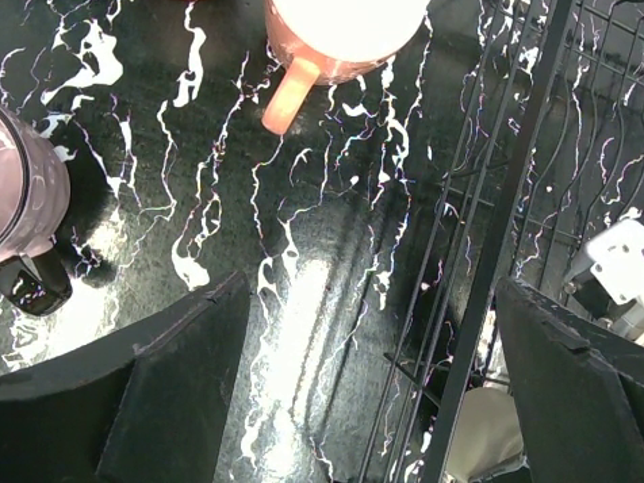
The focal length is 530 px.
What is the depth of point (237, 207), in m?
0.34
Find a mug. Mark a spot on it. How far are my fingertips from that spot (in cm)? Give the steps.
Where the fingertips would meet: pixel (374, 288), depth: about 14.9 cm
Mug: pixel (7, 177), depth: about 29.9 cm
Forward = object depth - fingertip depth = 29.9 - 14.9 = 15.0 cm
Right of the fingertips: about -21.2 cm
Down from the fingertips: about -4.3 cm
Total distance = sqrt(forward^2 + right^2 + down^2) = sqrt(15.0^2 + (-21.2)^2 + (-4.3)^2) = 26.3 cm
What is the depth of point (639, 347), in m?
0.10
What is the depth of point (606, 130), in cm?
42.6
